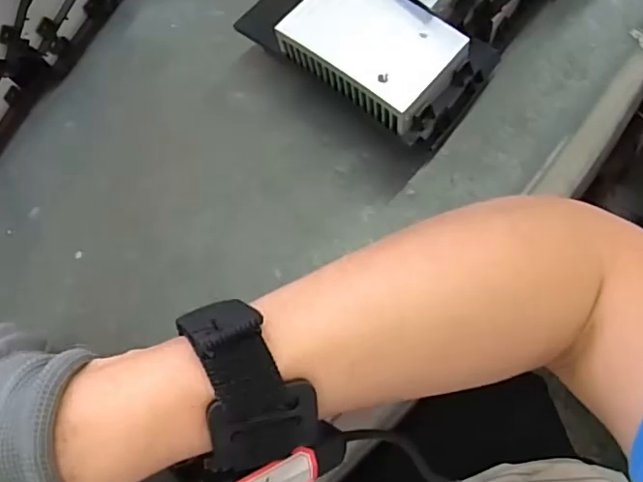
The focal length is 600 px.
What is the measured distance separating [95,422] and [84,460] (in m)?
0.013

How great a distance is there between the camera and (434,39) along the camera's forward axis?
29.9cm

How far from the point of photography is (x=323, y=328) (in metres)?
0.189

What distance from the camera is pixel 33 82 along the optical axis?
1.214ft

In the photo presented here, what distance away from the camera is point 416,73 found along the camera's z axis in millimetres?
294

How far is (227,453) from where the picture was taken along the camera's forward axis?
17.9 centimetres

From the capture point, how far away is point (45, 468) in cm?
16.1

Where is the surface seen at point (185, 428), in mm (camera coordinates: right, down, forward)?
(-40, 58, 172)

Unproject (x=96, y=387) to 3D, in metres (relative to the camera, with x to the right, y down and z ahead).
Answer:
(-0.071, 0.047, 0.176)

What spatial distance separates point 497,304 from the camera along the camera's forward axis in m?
0.198

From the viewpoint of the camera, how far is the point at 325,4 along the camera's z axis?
31.2 centimetres

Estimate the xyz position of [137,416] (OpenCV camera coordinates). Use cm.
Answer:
(-5.4, 5.3, 16.7)

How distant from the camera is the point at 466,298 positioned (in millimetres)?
196
